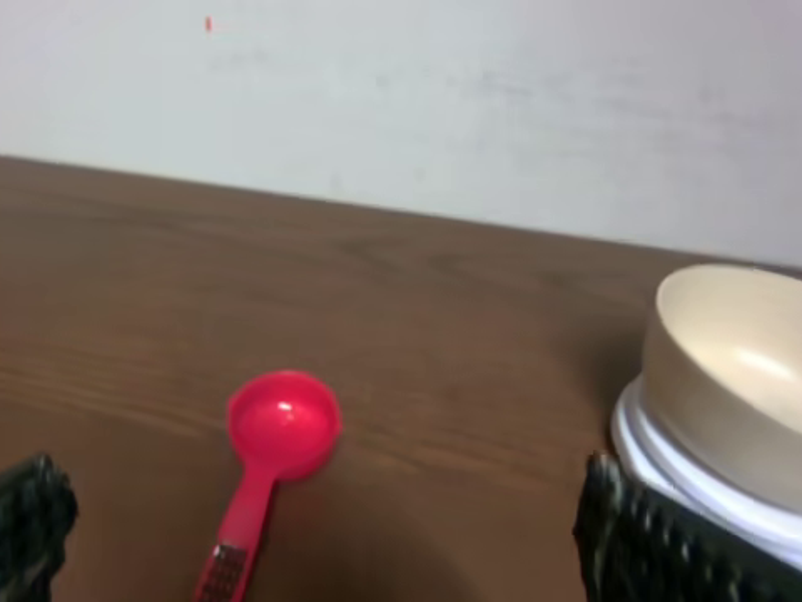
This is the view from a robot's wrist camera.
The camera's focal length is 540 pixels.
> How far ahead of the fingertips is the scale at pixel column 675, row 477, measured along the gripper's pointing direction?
15.7 centimeters
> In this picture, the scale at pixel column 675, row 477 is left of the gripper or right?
right
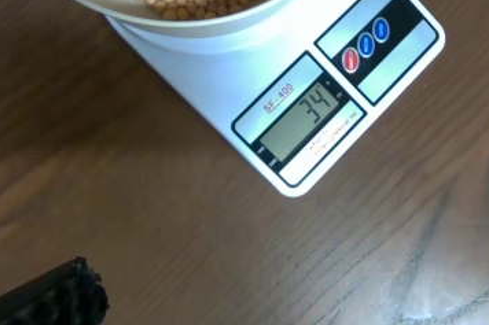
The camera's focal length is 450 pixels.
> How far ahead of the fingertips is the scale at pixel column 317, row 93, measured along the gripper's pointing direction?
18.9 centimeters
